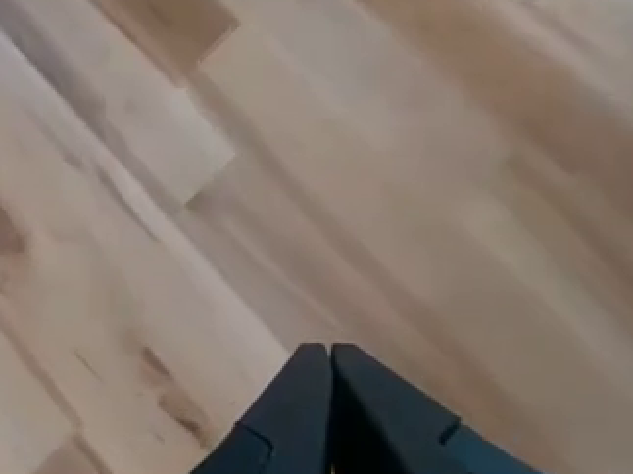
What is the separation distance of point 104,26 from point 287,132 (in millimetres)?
115

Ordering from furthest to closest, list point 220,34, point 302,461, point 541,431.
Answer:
point 220,34 → point 541,431 → point 302,461

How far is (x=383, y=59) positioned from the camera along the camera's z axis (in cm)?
29.1

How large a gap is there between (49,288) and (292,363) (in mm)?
231

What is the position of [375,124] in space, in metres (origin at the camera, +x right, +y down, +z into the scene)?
(0.025, -0.049, 0.285)

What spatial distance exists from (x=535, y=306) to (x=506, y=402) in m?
0.039

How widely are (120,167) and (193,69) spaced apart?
58mm

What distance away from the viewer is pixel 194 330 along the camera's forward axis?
27.5 centimetres

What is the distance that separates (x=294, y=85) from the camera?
0.968ft

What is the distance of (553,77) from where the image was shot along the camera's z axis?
10.91 inches

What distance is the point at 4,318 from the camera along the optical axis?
29.0 centimetres

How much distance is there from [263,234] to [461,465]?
0.723ft

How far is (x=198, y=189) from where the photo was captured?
290mm

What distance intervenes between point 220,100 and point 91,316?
11.7cm

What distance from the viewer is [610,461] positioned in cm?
24.0

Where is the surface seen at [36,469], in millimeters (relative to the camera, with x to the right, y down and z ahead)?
(-125, 104, 271)

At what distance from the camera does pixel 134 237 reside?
0.290 metres

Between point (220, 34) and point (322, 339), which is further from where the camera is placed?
point (220, 34)

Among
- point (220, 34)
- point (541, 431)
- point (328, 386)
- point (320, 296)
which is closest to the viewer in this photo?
point (328, 386)

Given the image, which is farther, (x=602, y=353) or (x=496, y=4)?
(x=496, y=4)

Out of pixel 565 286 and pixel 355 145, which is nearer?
pixel 565 286

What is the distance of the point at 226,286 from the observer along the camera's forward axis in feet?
0.911

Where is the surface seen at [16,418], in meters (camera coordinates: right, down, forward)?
(-0.137, 0.083, 0.278)
